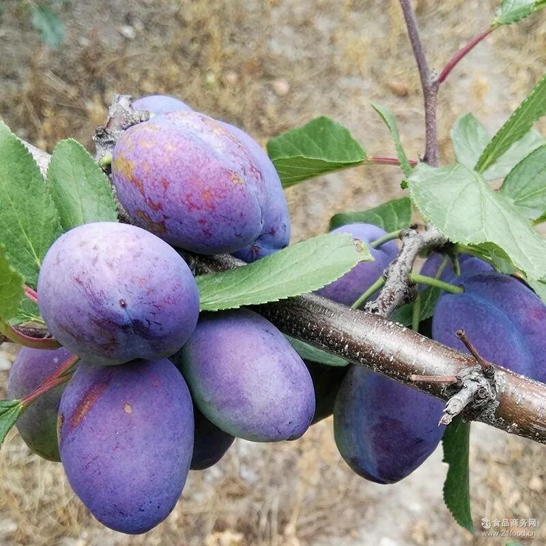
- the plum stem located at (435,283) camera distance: 31cm.
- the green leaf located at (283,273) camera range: 26cm.
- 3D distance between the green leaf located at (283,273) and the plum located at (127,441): 6cm.
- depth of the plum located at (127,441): 25cm.
